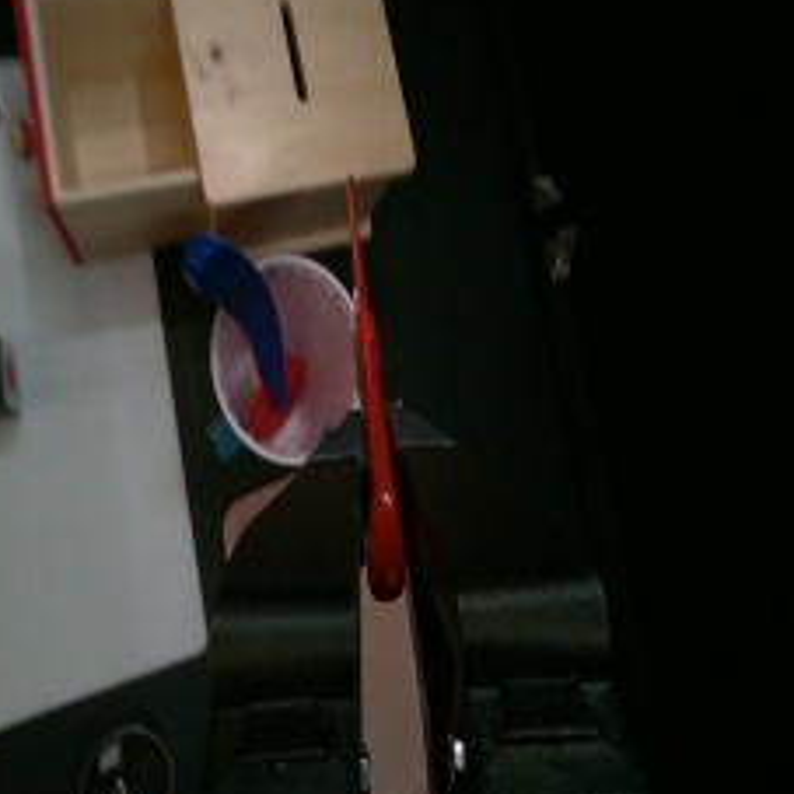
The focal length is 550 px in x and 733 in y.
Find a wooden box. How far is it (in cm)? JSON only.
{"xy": [232, 89], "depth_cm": 35.1}
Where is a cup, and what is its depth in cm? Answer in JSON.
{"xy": [313, 306], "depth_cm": 39.2}
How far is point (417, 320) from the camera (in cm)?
49.1
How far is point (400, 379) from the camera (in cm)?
47.9
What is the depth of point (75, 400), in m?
0.400
